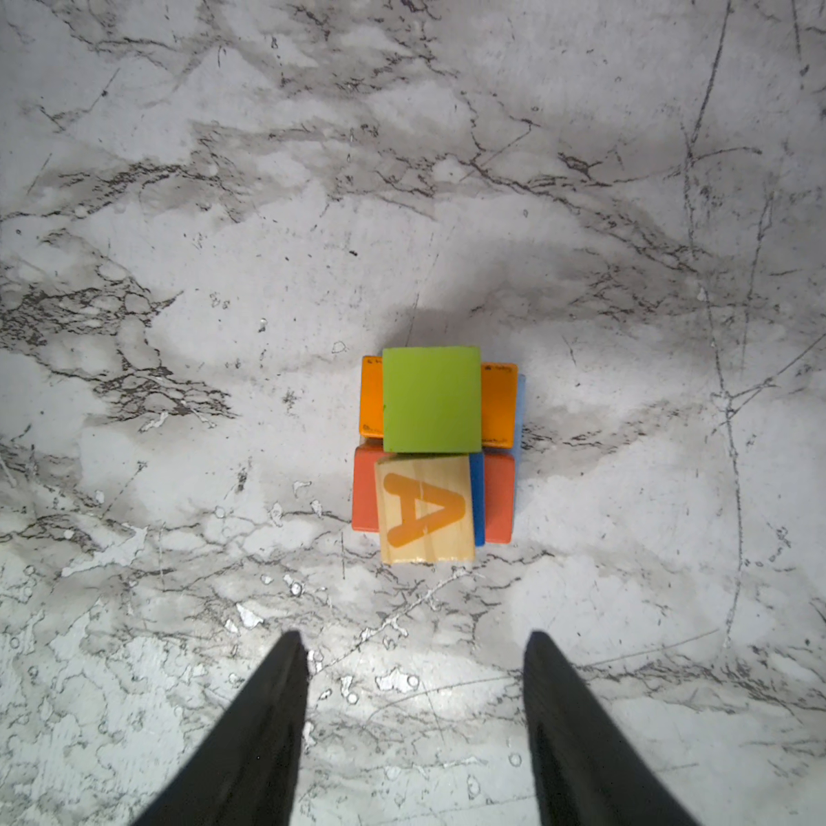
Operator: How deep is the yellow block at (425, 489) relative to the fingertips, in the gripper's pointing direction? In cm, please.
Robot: 5.3
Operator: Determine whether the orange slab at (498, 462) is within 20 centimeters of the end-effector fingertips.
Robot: yes
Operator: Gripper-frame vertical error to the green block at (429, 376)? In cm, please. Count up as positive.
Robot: 3.0
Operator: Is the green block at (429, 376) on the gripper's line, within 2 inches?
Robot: yes
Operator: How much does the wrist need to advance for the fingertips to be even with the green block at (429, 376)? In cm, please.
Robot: 6.6
